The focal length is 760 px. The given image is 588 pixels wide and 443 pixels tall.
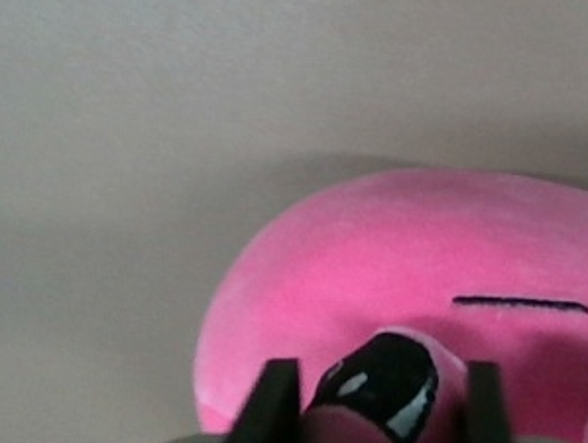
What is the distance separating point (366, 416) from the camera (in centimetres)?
15.7

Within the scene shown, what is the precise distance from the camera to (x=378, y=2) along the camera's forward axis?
30.6 centimetres

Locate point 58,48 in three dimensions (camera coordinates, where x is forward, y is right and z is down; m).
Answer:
(0.329, -0.096, -0.072)

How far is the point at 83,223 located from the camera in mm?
342

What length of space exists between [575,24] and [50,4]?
0.217 meters

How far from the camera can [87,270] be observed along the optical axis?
0.346 metres

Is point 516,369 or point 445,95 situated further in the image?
point 445,95

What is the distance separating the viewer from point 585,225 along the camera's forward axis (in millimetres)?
222

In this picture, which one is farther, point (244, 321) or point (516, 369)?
point (244, 321)

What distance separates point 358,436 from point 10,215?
0.773 ft

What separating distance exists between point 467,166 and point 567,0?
80mm

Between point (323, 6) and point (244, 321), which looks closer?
point (244, 321)

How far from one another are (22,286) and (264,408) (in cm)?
23.2

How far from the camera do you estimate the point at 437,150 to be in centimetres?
31.4

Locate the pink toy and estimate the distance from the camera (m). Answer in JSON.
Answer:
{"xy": [482, 245], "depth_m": 0.214}

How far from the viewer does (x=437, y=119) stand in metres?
0.311

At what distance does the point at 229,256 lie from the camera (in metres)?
0.336

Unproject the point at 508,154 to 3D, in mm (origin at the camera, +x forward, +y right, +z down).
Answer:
(310, 90, -28)
